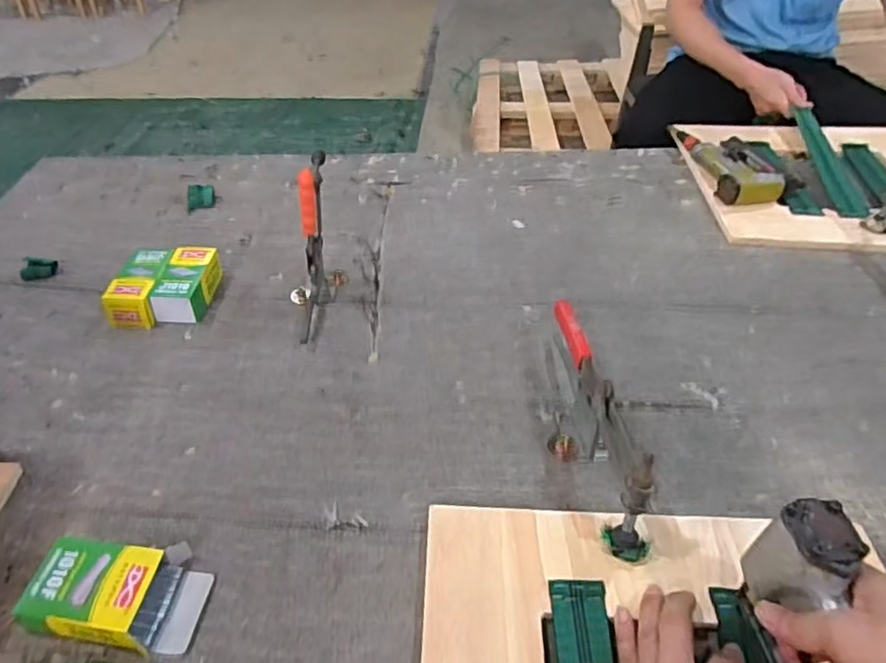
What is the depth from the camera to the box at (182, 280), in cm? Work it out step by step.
Edge pixels: (206, 247), (169, 323)
Real size across the line of sight ~ 12.7 cm
Apparent size = sqrt((206 - 169)**2 + (323 - 247)**2) = 85 px
Focal length ~ 610 px
Depth = focal length * real size / apparent size = 610 * 12.7 / 85 = 91.1 cm
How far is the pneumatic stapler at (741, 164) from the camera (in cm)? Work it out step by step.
Edge pixels: (670, 127), (776, 202)
Real size across the line of sight ~ 23.3 cm
Apparent size = sqrt((776 - 670)**2 + (202 - 127)**2) = 130 px
Depth = focal length * real size / apparent size = 610 * 23.3 / 130 = 109.3 cm
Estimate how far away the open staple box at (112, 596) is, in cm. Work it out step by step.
Edge pixels: (29, 581), (203, 613)
Real size across the line of sight ~ 16.2 cm
Apparent size = sqrt((203 - 29)**2 + (613 - 581)**2) = 177 px
Depth = focal length * real size / apparent size = 610 * 16.2 / 177 = 55.8 cm
